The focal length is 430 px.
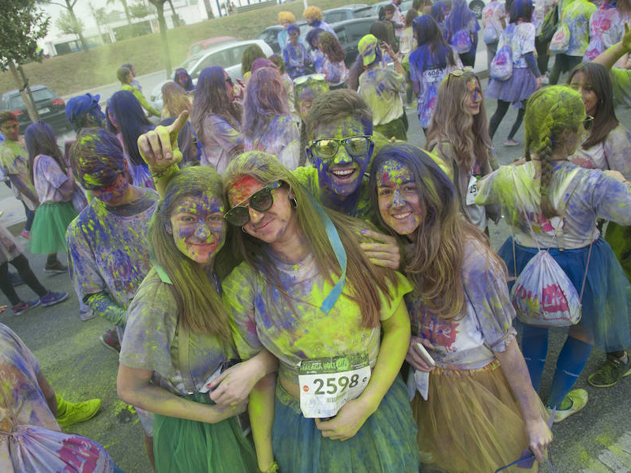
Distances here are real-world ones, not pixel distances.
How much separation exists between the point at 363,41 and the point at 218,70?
6.38 feet

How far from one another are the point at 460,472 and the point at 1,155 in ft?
19.1

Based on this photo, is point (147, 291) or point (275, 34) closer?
point (147, 291)

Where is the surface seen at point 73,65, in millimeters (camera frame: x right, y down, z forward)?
(-16577, -11695, 29184)

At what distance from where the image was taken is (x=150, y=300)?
1.62m

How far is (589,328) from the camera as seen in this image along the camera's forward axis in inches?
92.0

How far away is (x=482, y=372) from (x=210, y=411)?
1.16 metres

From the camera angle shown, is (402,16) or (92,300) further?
(402,16)

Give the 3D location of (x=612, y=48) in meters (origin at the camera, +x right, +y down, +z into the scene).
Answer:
(2.15, -1.36, 3.22)

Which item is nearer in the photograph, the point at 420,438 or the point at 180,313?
the point at 180,313

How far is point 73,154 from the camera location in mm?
2210

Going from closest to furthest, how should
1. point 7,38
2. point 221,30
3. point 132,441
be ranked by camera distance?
1. point 132,441
2. point 7,38
3. point 221,30

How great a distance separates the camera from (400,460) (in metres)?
1.77

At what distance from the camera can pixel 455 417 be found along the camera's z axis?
1.95 metres

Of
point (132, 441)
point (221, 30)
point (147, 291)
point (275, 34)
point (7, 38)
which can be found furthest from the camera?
point (221, 30)

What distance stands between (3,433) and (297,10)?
3555 centimetres

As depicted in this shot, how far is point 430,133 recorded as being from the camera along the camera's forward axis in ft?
11.4

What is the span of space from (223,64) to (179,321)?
1235cm

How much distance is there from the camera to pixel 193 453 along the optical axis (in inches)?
71.4

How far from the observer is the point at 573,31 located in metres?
6.25

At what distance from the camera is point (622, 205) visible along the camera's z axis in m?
1.93

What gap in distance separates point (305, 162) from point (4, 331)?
2236mm

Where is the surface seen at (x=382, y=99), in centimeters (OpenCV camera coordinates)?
(79, -162, 515)
